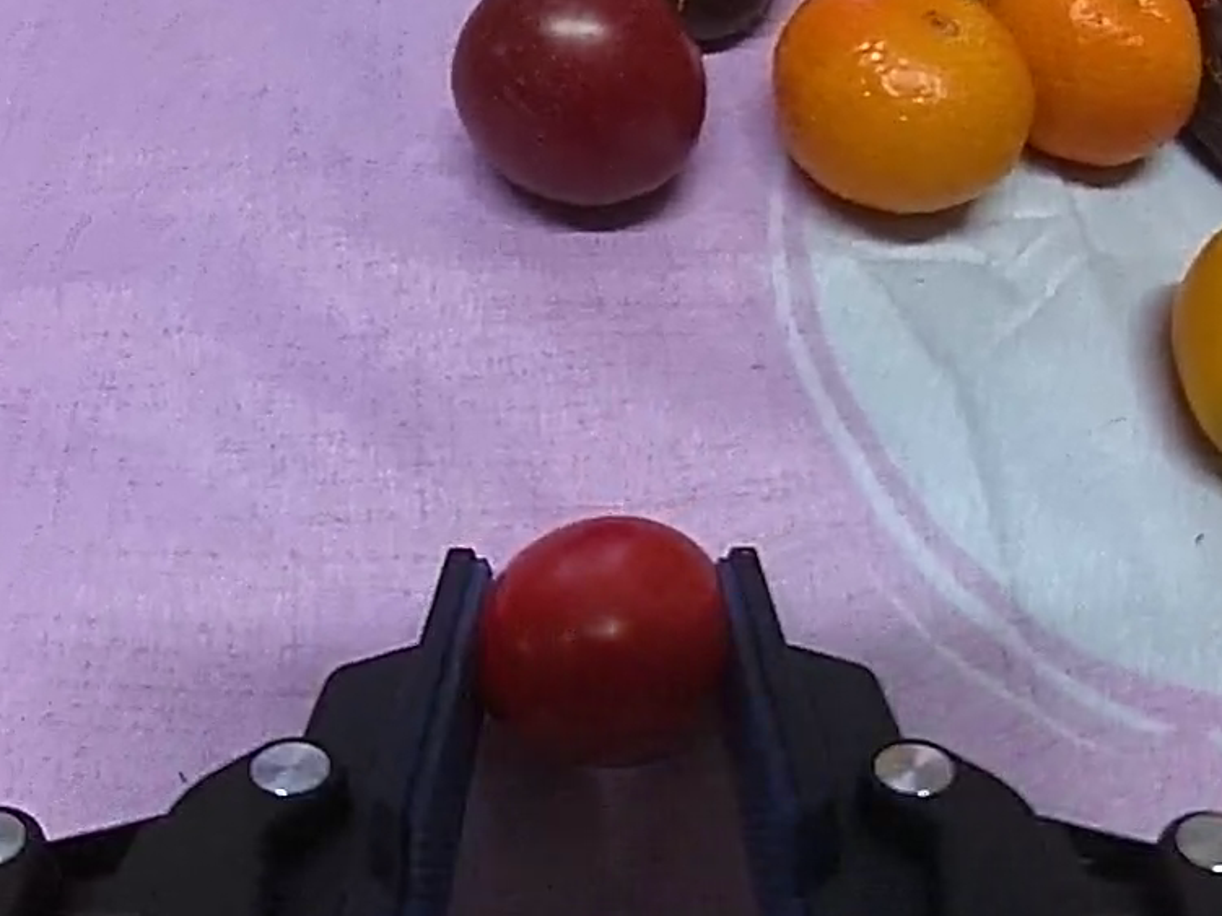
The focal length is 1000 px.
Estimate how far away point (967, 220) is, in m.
0.165
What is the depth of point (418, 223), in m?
0.159
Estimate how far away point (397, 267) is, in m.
0.154
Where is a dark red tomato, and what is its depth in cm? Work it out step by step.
Pixel: (607, 627)
Opposite edges: (479, 641), (728, 641)
Size in the image = 728 - 479 = 249 px
Real size: about 2.7 cm
Depth = focal length * real size / size in the image = 1000 * 2.7 / 249 = 10.8 cm
